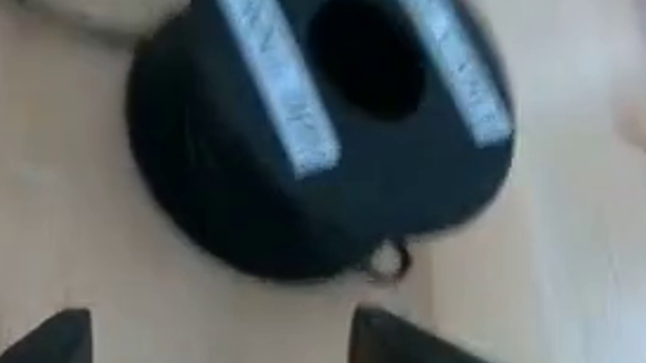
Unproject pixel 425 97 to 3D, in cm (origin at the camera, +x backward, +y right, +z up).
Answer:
(-14.4, 1.7, 1.5)

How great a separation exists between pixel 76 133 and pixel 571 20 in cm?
17.3

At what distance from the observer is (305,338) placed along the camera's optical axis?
152 millimetres

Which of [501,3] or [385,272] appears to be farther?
[501,3]

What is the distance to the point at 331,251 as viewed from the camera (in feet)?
0.455

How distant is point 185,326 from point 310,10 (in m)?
0.061

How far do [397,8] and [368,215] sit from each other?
0.045 meters

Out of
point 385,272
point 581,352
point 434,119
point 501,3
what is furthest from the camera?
point 501,3

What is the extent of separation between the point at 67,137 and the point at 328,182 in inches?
2.05

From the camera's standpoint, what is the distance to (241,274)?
150 millimetres

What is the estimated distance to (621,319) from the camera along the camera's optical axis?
21.0 centimetres

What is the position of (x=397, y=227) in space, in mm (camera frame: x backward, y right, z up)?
(-129, 11, -8)

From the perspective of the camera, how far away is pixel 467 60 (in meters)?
0.154

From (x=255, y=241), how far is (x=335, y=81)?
1.35 inches

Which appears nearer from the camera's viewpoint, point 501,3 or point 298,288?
point 298,288

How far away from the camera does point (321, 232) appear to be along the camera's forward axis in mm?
128

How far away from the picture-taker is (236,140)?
0.122 m

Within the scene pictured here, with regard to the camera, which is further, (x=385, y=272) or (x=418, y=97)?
(x=385, y=272)

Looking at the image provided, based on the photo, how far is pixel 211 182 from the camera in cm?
13.7

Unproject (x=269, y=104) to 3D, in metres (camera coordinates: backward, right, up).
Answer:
(-0.125, -0.009, 0.012)

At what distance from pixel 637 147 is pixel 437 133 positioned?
0.127 metres

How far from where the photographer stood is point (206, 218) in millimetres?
147

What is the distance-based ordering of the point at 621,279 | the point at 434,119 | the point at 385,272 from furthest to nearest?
the point at 621,279 → the point at 385,272 → the point at 434,119
